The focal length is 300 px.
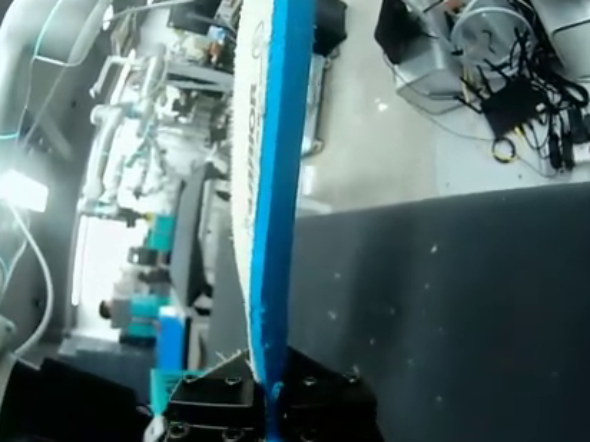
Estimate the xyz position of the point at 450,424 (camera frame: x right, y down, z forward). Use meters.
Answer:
(0.112, 0.137, 0.155)

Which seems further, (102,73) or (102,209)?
(102,73)

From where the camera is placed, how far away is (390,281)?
247 mm

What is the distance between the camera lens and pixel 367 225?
29.1 cm

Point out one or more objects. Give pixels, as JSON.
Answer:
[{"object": "insole", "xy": [265, 149]}]

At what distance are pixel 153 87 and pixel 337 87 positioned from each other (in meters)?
1.144

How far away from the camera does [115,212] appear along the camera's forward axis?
4.530 feet

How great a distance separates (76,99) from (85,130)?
22.18 inches

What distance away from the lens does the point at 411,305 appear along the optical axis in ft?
0.725

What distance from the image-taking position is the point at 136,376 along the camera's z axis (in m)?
1.496

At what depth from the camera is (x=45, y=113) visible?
104.73 inches

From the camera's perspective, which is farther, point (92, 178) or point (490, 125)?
point (92, 178)

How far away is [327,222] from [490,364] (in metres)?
0.244

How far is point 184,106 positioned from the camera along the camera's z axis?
10.878 ft

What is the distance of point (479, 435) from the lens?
132mm

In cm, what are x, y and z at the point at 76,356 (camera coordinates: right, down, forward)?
(-131.3, 81.0, 134.3)

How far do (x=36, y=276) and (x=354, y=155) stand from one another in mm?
4595

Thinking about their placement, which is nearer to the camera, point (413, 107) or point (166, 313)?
point (413, 107)
